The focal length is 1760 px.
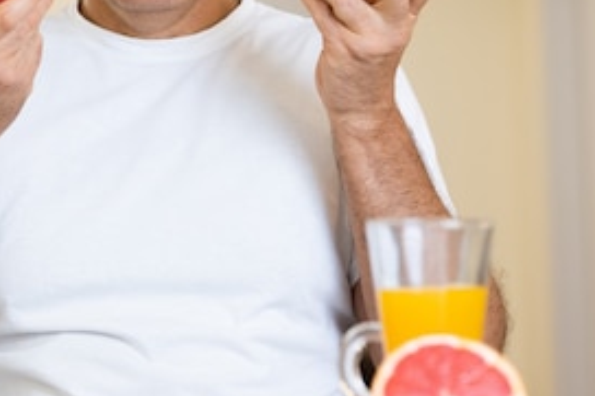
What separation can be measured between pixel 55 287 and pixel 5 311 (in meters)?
0.05

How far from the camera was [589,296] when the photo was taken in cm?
633

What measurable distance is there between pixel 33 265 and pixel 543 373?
503 centimetres

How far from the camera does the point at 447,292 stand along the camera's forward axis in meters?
1.02

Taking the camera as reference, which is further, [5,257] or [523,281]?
[523,281]

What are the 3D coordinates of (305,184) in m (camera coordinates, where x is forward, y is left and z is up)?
(1.64, -0.01, 0.01)

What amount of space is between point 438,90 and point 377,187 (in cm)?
510

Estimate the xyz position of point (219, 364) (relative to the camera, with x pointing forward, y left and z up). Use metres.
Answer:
(1.55, 0.07, -0.14)

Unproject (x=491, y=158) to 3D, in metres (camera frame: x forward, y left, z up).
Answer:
(6.66, -0.72, 0.15)

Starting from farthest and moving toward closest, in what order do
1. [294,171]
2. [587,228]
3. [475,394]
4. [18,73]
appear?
[587,228]
[294,171]
[18,73]
[475,394]

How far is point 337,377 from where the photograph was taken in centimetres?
159

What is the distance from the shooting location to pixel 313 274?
63.4 inches

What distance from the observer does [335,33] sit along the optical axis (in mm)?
1472

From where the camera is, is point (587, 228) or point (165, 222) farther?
point (587, 228)

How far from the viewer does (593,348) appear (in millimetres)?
6305

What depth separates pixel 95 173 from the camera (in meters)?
1.62

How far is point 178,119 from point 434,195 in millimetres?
260

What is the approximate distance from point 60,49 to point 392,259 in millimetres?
768

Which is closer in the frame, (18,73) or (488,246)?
(488,246)

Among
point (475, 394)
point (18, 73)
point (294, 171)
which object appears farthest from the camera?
point (294, 171)

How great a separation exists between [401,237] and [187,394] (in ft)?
1.79

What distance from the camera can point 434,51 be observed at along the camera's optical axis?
6.62 m

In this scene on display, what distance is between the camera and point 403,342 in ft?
3.40
